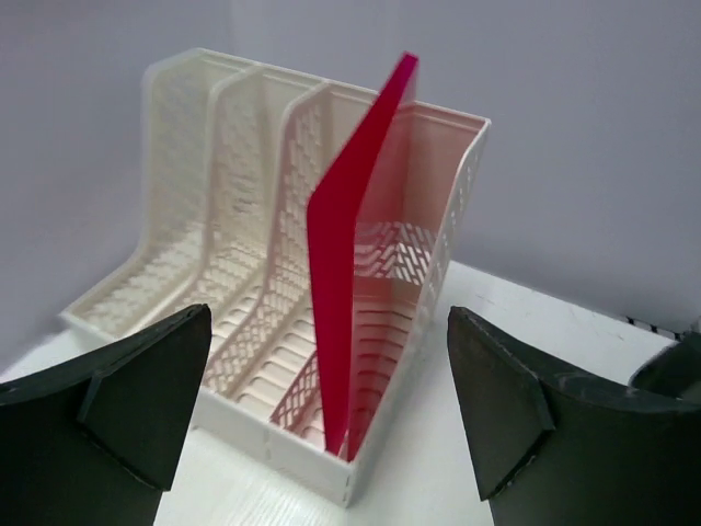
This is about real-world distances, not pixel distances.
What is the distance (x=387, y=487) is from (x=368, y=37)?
1.728 ft

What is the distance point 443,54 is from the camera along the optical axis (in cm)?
52.6

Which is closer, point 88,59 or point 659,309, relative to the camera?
point 88,59

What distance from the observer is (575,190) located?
21.80 inches

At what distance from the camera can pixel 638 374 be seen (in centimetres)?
30.0

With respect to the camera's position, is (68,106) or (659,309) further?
(659,309)

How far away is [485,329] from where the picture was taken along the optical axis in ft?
0.38

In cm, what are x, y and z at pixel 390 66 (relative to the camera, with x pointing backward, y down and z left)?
(-56.3, -26.4, -6.3)

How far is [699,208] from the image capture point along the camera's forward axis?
0.51 m

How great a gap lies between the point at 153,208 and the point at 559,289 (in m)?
0.57

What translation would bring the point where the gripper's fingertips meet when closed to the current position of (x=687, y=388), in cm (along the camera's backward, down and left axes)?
(-9.8, 5.4, -20.6)

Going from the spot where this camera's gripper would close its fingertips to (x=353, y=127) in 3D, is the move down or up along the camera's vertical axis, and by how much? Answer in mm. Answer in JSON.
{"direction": "up", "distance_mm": 161}

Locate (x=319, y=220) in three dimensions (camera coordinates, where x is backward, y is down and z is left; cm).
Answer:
(-20.7, -2.2, 1.1)

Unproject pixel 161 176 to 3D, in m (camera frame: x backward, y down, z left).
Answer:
(-0.480, -0.101, 0.203)

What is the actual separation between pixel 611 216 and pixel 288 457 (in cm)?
49.3

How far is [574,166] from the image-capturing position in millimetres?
537

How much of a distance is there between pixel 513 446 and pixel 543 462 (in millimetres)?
15

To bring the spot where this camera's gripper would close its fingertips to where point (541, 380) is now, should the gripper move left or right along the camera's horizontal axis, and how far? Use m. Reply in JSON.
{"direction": "right", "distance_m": 0.044}

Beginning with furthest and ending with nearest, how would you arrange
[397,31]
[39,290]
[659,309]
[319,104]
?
[659,309]
[397,31]
[39,290]
[319,104]

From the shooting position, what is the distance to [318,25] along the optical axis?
57.2 cm

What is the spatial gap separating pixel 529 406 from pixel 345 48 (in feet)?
1.93

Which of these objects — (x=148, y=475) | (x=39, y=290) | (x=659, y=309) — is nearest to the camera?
(x=148, y=475)

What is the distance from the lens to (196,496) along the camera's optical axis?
39.2cm

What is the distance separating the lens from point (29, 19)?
1.267ft

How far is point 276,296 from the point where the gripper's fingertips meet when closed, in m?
0.34

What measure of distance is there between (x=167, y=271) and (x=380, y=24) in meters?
0.41
